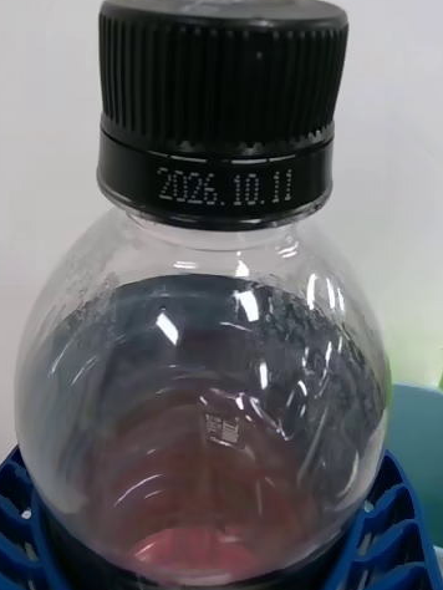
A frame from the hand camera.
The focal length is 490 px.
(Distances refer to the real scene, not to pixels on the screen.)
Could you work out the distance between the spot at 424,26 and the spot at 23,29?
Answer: 29.7 cm
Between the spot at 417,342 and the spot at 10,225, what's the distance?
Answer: 42.3 cm
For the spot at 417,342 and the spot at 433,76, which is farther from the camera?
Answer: the spot at 417,342
